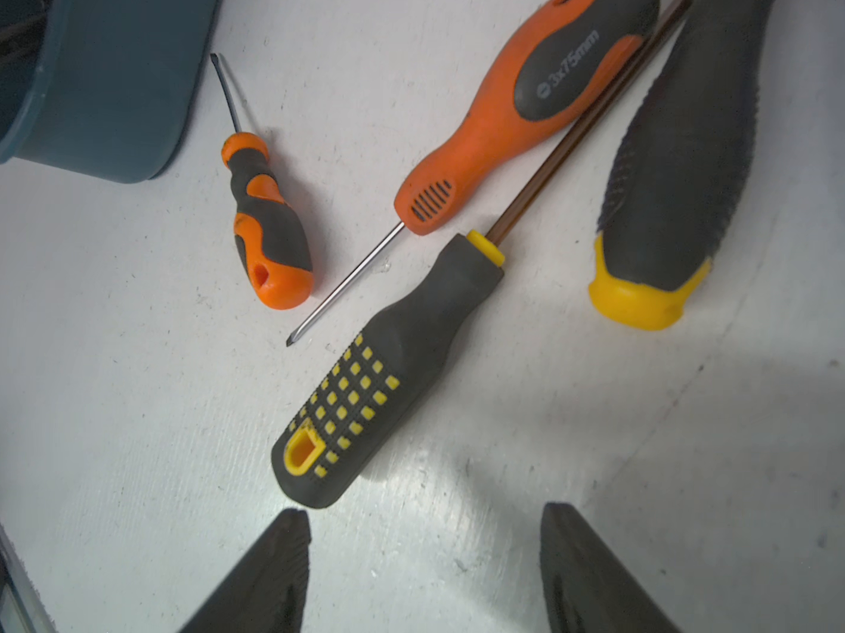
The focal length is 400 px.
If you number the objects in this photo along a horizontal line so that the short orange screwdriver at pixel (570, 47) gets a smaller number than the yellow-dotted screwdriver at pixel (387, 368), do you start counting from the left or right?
right

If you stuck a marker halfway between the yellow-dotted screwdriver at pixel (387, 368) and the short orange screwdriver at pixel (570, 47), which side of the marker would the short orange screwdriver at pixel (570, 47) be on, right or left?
right

